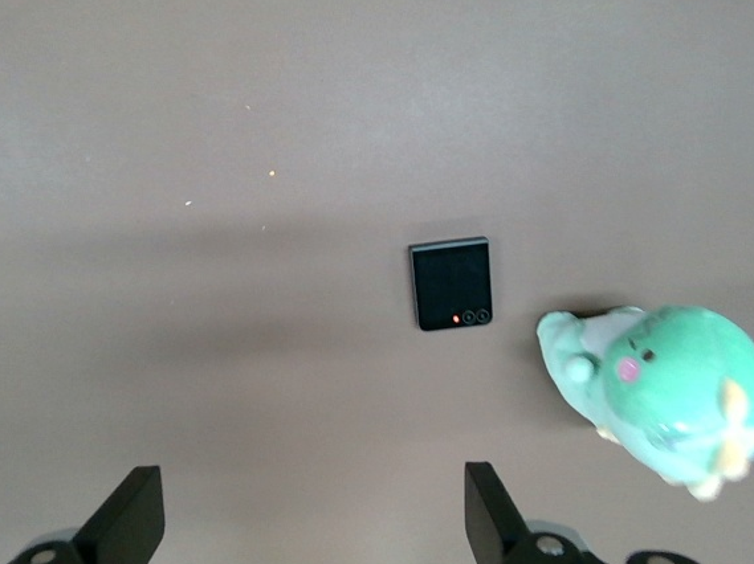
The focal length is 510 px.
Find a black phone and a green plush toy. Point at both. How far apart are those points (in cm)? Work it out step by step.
Black phone: at (452, 277), depth: about 47.5 cm
Green plush toy: at (669, 383), depth: about 33.1 cm
Offset in the image plane: about 13.4 cm
Depth offset = 47.5 - 33.1 = 14.4 cm
Distance = sqrt(offset in the image plane^2 + depth offset^2) = sqrt(13.4^2 + 14.4^2) = 19.7 cm
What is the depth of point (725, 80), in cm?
43.9
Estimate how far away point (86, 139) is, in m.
0.456
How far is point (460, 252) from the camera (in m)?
0.469
